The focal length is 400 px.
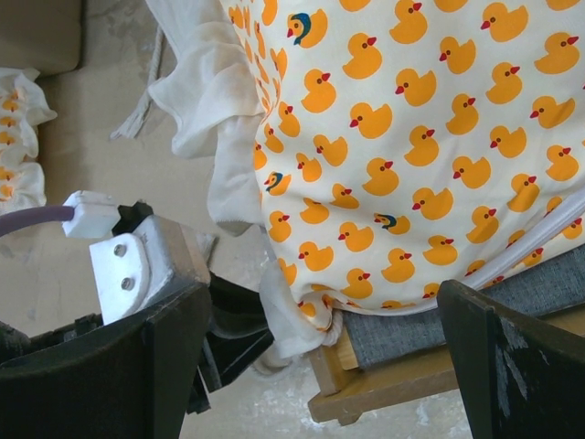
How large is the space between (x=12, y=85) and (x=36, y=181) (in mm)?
131

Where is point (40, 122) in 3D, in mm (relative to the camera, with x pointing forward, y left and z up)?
(477, 285, 111)

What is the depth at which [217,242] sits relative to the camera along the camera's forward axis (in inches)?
15.02

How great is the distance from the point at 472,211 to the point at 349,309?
94 mm

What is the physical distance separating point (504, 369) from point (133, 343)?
8.7 cm

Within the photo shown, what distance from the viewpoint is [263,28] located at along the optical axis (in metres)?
0.17

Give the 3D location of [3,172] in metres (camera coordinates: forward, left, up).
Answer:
(0.452, 0.309, 0.050)

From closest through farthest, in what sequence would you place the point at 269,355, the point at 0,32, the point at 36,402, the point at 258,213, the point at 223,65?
the point at 36,402
the point at 258,213
the point at 223,65
the point at 269,355
the point at 0,32

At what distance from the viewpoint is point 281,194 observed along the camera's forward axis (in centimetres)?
20.0

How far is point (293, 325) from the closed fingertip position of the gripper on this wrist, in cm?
7.5

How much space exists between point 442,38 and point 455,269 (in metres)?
0.10

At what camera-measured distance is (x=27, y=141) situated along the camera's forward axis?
1.519 feet

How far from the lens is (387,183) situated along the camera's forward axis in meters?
0.16

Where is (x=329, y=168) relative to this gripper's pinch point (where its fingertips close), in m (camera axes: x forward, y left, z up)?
(0.027, -0.005, 0.051)

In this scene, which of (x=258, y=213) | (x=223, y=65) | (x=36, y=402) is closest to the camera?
(x=36, y=402)

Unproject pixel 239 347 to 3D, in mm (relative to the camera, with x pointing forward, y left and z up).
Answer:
(290, 37, -93)

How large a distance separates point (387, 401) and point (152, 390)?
12.9 centimetres

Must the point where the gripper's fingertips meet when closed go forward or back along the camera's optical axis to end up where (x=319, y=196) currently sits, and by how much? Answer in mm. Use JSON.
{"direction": "forward", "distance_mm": 37}

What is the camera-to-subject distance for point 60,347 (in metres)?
0.09

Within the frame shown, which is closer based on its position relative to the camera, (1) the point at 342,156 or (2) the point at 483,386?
(2) the point at 483,386

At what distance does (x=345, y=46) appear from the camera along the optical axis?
152mm

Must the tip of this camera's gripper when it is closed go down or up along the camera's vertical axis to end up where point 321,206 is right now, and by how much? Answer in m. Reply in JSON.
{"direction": "up", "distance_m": 0.035}

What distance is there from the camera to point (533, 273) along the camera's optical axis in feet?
0.62

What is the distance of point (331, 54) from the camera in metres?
0.15

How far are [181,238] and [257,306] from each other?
11.6 cm

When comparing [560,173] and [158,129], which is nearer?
[560,173]
